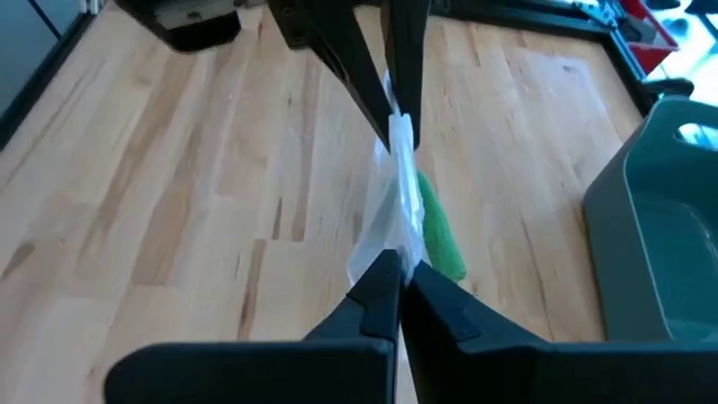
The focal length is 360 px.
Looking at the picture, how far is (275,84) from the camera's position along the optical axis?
418mm

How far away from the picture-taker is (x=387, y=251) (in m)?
0.105

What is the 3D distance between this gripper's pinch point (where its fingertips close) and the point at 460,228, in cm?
26.0

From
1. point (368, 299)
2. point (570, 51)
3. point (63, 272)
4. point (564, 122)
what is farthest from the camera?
point (570, 51)

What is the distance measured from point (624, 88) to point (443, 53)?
27.9 centimetres

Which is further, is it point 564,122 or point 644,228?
point 564,122

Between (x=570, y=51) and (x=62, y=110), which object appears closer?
(x=62, y=110)

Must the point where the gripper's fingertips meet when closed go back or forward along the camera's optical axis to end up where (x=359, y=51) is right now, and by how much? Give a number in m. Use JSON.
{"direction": "forward", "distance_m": 0.027}

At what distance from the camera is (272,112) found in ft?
1.296

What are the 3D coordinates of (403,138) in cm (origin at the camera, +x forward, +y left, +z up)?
(12.8, -1.3, 2.3)

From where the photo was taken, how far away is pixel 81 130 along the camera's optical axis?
1.131 ft

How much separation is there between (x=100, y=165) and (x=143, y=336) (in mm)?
168

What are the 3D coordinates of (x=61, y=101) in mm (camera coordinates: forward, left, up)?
(358, 304, 102)

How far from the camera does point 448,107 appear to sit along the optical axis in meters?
0.446

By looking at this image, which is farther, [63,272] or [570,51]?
[570,51]

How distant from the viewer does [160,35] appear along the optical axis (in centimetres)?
16.3

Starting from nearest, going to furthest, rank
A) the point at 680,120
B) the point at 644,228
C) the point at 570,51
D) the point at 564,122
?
the point at 680,120, the point at 644,228, the point at 564,122, the point at 570,51

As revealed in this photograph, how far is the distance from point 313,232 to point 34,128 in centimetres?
28.2

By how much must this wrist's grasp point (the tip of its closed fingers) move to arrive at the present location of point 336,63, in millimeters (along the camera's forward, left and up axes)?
(40, 23, 76)

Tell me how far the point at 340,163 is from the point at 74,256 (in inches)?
9.38

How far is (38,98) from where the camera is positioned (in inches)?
14.01

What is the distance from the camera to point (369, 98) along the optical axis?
5.50 inches

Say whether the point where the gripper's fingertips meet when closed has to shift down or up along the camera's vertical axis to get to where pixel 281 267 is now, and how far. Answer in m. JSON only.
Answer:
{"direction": "down", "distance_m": 0.036}

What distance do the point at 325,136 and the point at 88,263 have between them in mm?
238

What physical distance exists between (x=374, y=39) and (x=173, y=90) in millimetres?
263

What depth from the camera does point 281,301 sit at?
11.47 inches

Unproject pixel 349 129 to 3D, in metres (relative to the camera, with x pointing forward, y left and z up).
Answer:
(0.400, 0.018, 0.082)
